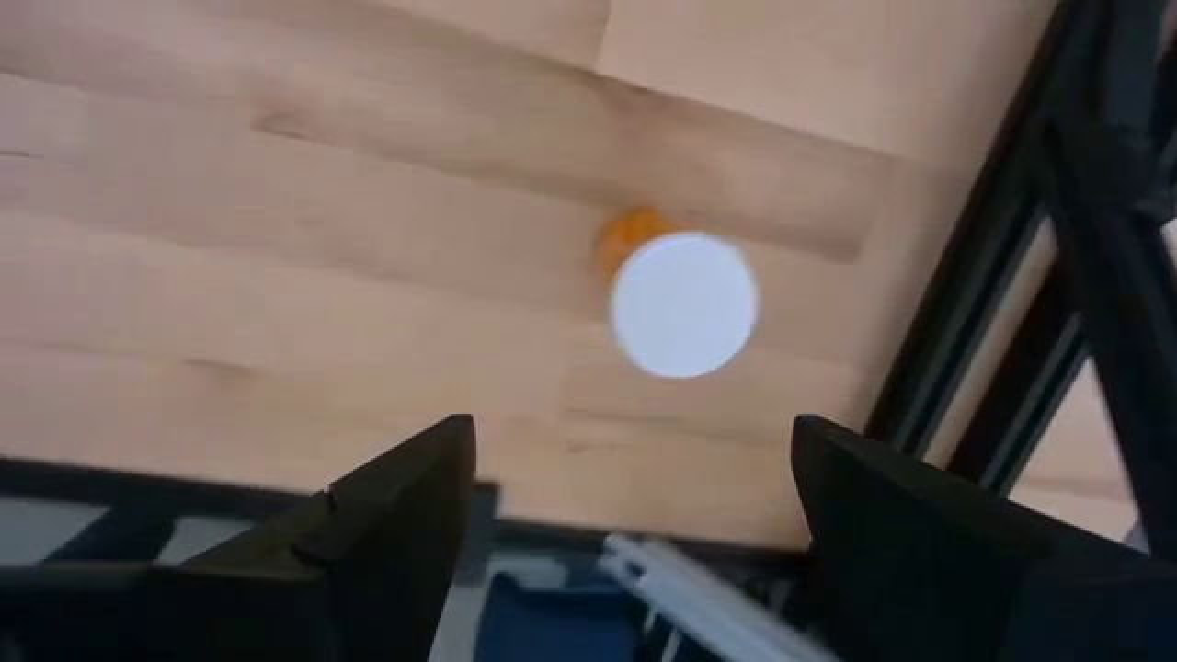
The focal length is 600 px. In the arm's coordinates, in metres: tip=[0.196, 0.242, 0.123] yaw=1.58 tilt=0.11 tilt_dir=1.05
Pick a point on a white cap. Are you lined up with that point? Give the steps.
White cap: pixel (685, 306)
Spot straight below the gripper: (577, 242)
Error right in the image ≈ 0.027 m
Error up in the image ≈ -0.003 m
Image right, in the arm's axes = (cos(yaw), sin(yaw)) = (cos(1.58), sin(1.58)) = (-0.009, 1.000)
Image up, in the arm's axes = (-sin(yaw), cos(yaw)) = (-1.000, -0.009)
Move = error right × image right + error up × image up = 0.027 × (-0.009, 1.000) + (-0.003) × (-1.000, -0.009) = (0.003, 0.027) m
New position = tip + move = (0.196, 0.242) + (0.003, 0.027) = (0.199, 0.269) m
Distance to move = √(0.003² + 0.027²) = 0.027 m
Lined up (within 0.02 m)? 0.027 ≥ 0.02, so no
